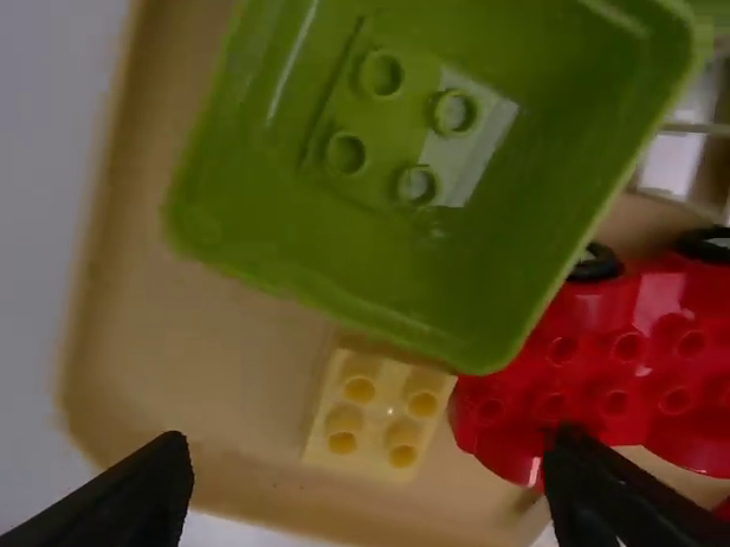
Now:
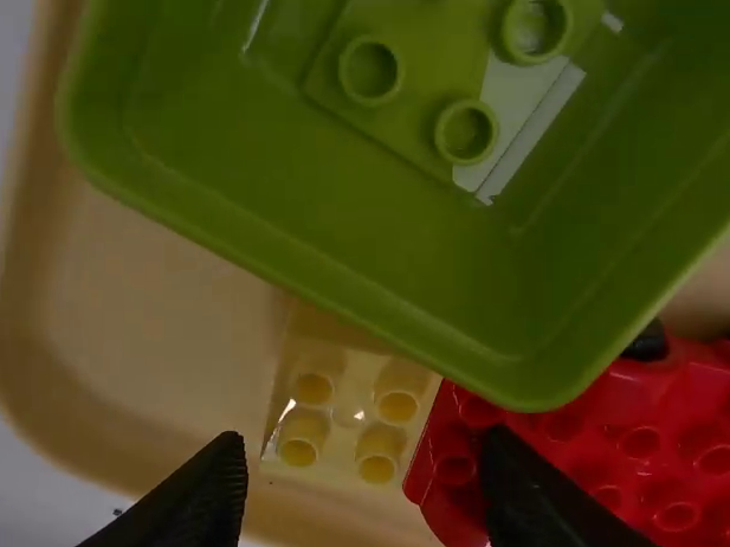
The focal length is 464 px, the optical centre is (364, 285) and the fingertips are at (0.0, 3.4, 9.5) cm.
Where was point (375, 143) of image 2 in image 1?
[358, 204]
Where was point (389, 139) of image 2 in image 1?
[366, 199]
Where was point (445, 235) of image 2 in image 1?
[415, 262]
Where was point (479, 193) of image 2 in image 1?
[436, 229]
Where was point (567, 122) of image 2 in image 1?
[489, 174]
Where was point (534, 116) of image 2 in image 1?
[466, 173]
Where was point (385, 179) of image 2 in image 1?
[366, 228]
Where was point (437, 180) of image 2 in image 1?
[404, 224]
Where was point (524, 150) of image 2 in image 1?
[463, 196]
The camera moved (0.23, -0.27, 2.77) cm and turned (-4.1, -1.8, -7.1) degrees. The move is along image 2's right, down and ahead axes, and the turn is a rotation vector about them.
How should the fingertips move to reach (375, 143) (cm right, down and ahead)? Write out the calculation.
Same point in image 1: (358, 204)
Lens distortion: small
With the camera's turn undone = (358, 204) rotated by (4.1, 1.8, 7.1) degrees = (385, 170)
Shift in y = 170 - 143 = 27 px
Pixels from centre = 170 - 285 = -115 px
Depth = (focal length * move down - pixels from centre * move ahead) / shift = (464 * (-0.27) - (-115) * 2.77) / 27 = (-125.28 - (-318.55)) / 27 = 193.27 / 27 = 7.2 cm
Right of the camera = (x - centre x) * depth / focal length = (375 - 364) * 7.2 / 464 = 0.2 cm
Down from the camera = (y - centre y) * depth / focal length = (143 - 285) * 7.2 / 464 = -2.2 cm
Offset = (right, down, depth) - fingertips = (0.2, -2.2, 7.2) - (0.0, 3.4, 9.5) = (0.2, -5.6, -2.3) cm
Between the fingers? no
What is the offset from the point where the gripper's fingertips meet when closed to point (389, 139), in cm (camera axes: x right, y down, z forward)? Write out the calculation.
Same point in image 1: (366, 199)
Lens distortion: small
With the camera's turn undone = (366, 199) rotated by (4.1, 1.8, 7.1) degrees = (394, 166)
Shift in y = 166 - 139 = 27 px
Pixels from centre = 166 - 285 = -119 px
Depth = (focal length * move down - pixels from centre * move ahead) / shift = (464 * (-0.27) - (-119) * 2.77) / 27 = (-125.28 - (-329.63)) / 27 = 204.35 / 27 = 7.6 cm
Right of the camera = (x - centre x) * depth / focal length = (389 - 364) * 7.6 / 464 = 0.4 cm
Down from the camera = (y - centre y) * depth / focal length = (139 - 285) * 7.6 / 464 = -2.4 cm
Offset = (right, down, depth) - fingertips = (0.4, -2.4, 7.6) - (0.0, 3.4, 9.5) = (0.4, -5.8, -1.9) cm
Between the fingers? no
